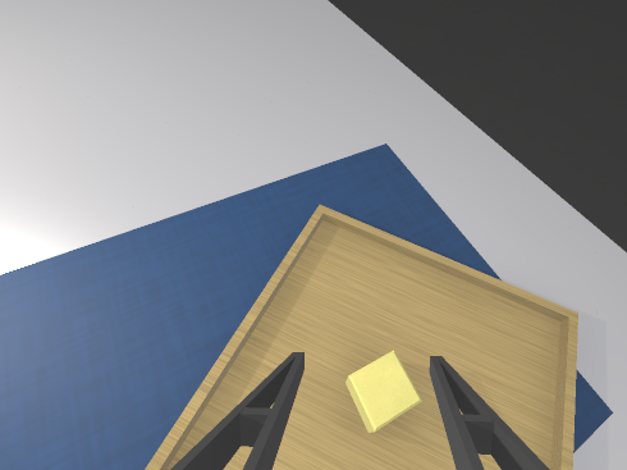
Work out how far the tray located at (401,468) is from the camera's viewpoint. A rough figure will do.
18 centimetres.

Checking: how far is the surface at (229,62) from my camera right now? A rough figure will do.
40 centimetres.

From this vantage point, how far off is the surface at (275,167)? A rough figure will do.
31 centimetres.

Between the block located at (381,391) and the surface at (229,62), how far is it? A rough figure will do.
39 centimetres.

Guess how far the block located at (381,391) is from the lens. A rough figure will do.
17 centimetres.

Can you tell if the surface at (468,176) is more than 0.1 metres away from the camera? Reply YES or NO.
YES.

